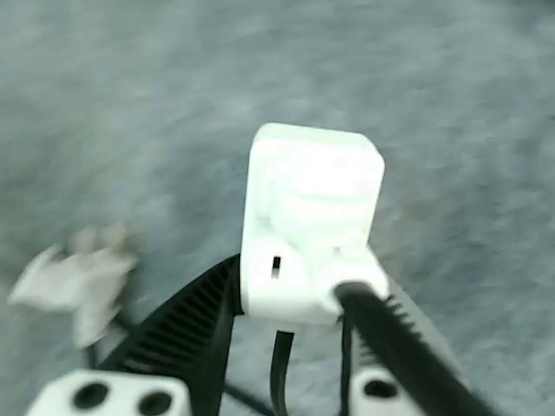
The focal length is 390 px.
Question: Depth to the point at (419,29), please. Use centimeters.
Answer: 12.4

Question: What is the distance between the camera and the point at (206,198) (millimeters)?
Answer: 152

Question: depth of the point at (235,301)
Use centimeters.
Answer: 11.7

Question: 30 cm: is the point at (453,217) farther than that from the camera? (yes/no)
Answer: no

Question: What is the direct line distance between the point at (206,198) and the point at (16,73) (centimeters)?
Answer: 8.1

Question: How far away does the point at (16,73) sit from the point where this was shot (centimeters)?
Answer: 14.2

